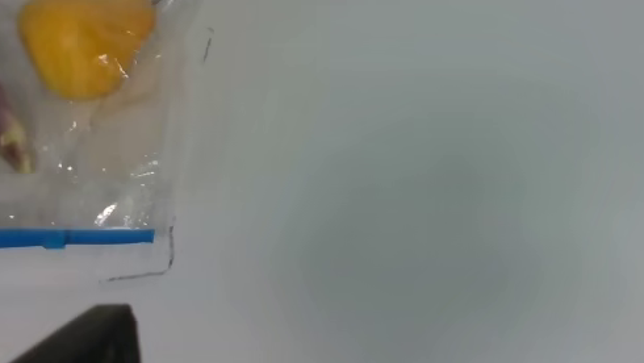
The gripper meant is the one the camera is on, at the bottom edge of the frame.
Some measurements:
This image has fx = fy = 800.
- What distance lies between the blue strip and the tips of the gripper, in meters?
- 0.379 m.
